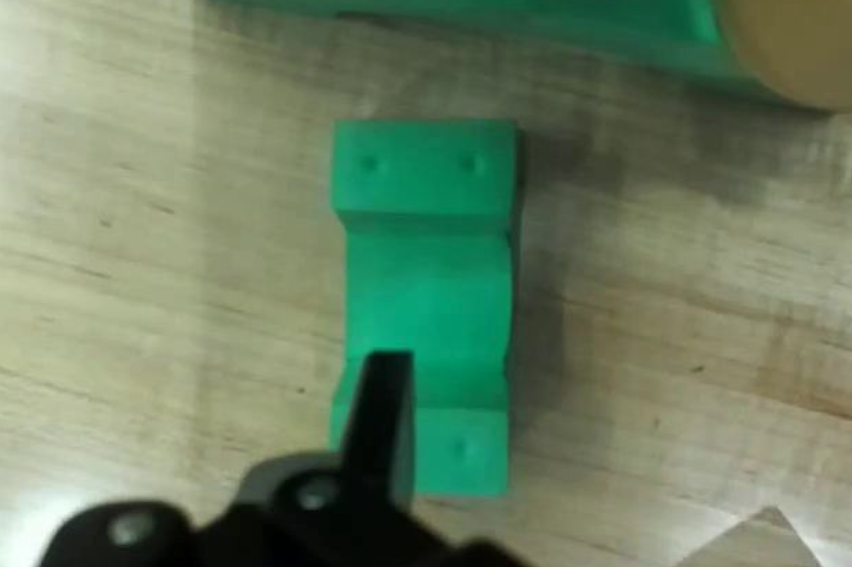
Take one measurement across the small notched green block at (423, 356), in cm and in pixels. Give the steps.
True span: about 7.5 cm
Edges: (422, 492), (426, 122)
Span in the image = sqrt((426 - 422)^2 + (492 - 122)^2) = 370 px
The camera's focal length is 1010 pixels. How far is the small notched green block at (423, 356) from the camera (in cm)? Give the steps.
Depth = focal length * true span / span in the image = 1010 * 7.5 / 370 = 20.5 cm
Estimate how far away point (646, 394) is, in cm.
24.4
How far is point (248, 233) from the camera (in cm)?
24.2
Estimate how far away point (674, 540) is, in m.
0.248
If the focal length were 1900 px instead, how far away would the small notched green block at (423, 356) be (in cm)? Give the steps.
Depth = focal length * true span / span in the image = 1900 * 7.5 / 370 = 38.5 cm
